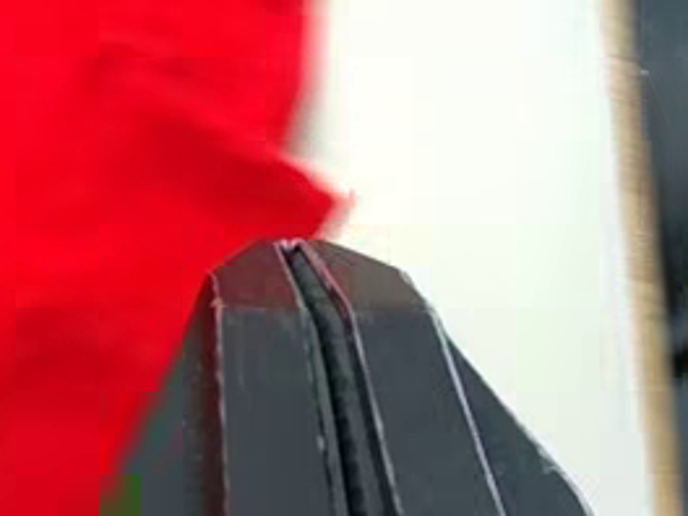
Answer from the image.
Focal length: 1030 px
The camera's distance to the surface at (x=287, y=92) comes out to 0.159 m.
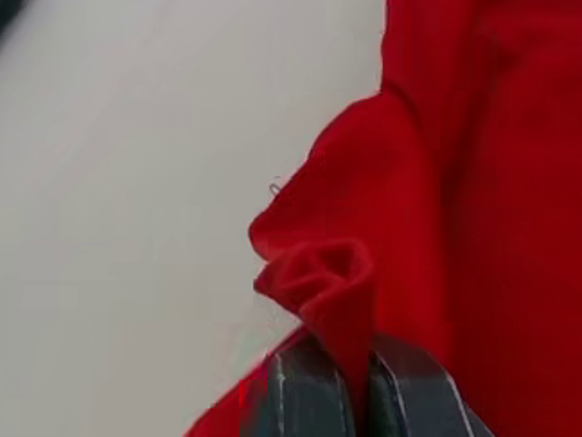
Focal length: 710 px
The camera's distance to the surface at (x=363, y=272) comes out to 0.086 m.
